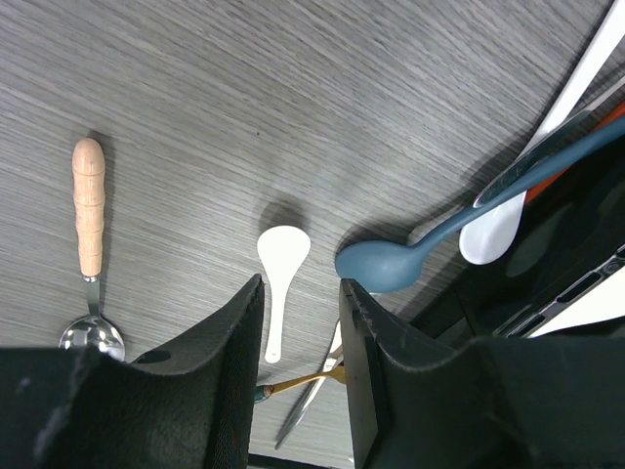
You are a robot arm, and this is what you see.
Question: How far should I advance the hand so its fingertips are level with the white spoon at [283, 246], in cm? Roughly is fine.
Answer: About 3 cm.

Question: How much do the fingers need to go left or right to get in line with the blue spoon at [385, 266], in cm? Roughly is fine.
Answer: 4 cm right.

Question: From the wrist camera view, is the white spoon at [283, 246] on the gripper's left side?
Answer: Yep.

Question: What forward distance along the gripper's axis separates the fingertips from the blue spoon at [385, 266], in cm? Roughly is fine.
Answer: About 3 cm.

